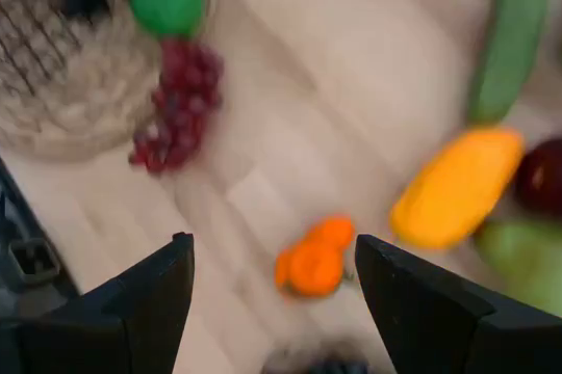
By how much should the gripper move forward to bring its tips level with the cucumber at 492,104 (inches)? About 6.7 in.
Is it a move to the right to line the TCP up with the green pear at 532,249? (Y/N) Y.
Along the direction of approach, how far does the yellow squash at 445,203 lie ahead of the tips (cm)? About 12.9 cm.
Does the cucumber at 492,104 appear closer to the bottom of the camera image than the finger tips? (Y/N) N.
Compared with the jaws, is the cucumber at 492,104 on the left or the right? Right.
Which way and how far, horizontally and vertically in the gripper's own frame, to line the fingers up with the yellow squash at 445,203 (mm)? 134 mm right, 39 mm down.
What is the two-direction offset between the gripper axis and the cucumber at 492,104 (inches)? 7.0 in right, 1.1 in up.
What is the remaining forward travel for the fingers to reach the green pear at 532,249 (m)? About 0.106 m.
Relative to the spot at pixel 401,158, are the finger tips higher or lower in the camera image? Lower.
